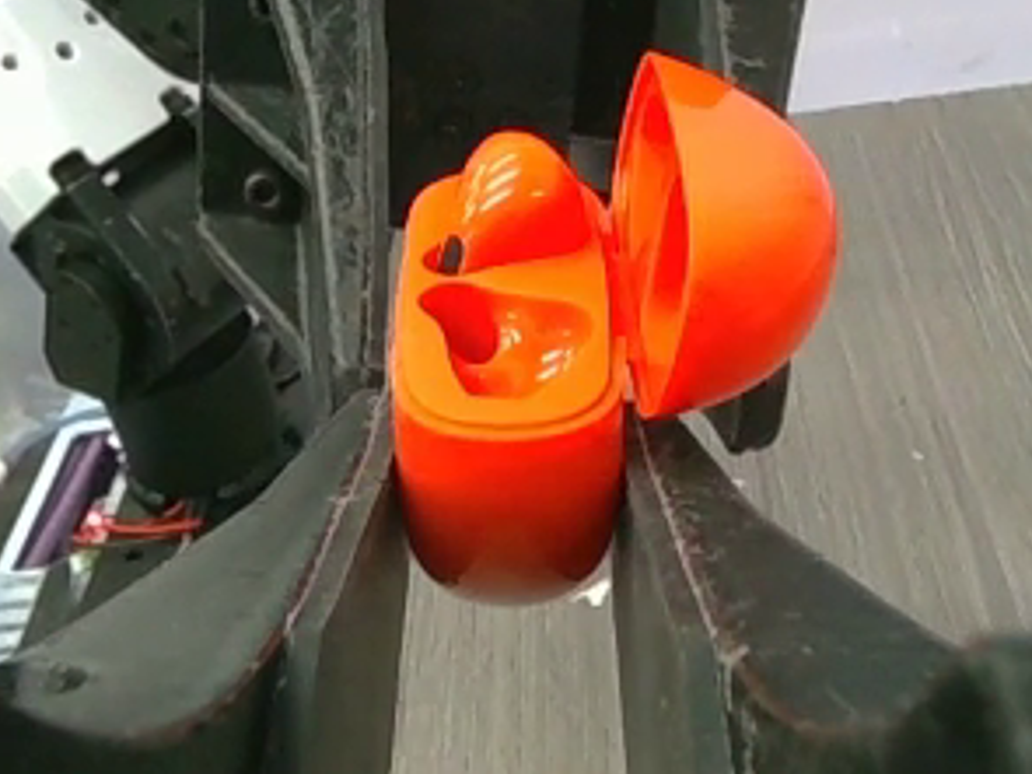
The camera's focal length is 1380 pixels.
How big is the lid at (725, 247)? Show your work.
Real size ≈ 3.0 cm
Edges: (725, 82), (725, 397)
Size in the image = 397 − 82 = 315 px
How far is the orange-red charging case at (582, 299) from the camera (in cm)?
12.3
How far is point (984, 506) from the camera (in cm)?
46.6
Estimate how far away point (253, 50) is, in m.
0.21
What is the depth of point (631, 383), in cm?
12.2
